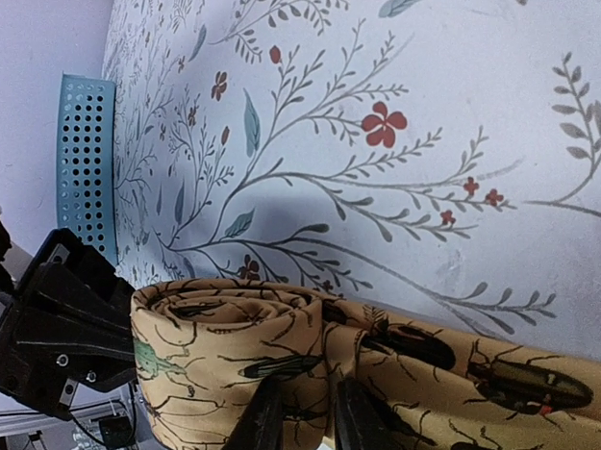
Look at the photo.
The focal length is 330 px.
- What's the distance to the spot at (x=225, y=97) from the camera position in centimeters? Round it. Answer in JSON.
- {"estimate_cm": 15}
- What's farther from the viewpoint: the spot at (x=450, y=281) or the spot at (x=79, y=44)? Answer in JSON.
- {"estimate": "spot at (x=79, y=44)"}
- please estimate depth for the spot at (x=434, y=56)
Report lengths in centimeters. Round it. Answer in JSON.
- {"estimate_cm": 7}
